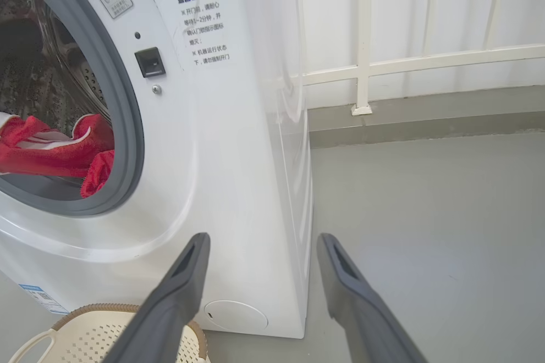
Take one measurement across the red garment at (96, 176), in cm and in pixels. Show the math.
Real size ~ 6.4 cm
Opposite edges: (88, 196), (108, 151)
Size in the image = sqrt((108 - 88)**2 + (196 - 151)**2) = 49 px
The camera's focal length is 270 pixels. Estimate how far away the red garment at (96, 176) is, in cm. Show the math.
Depth = focal length * real size / size in the image = 270 * 6.4 / 49 = 35.3 cm
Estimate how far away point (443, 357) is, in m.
0.382
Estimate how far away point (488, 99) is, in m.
0.862
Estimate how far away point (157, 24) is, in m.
0.202
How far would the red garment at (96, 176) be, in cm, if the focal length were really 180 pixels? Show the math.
Depth = focal length * real size / size in the image = 180 * 6.4 / 49 = 23.5 cm
